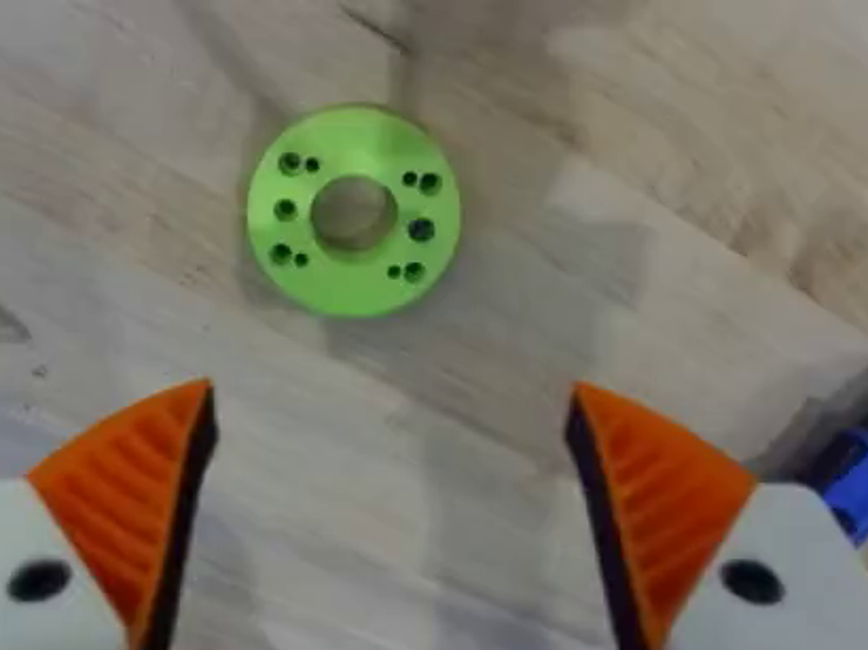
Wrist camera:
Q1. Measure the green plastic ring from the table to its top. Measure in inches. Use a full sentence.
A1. The green plastic ring stands 0.9 inches high.

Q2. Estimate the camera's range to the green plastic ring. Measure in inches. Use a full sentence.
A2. The image puts the green plastic ring at a depth of 12.2 inches.

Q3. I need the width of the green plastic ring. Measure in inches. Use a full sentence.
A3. The estimated width of the green plastic ring is 3.5 inches.

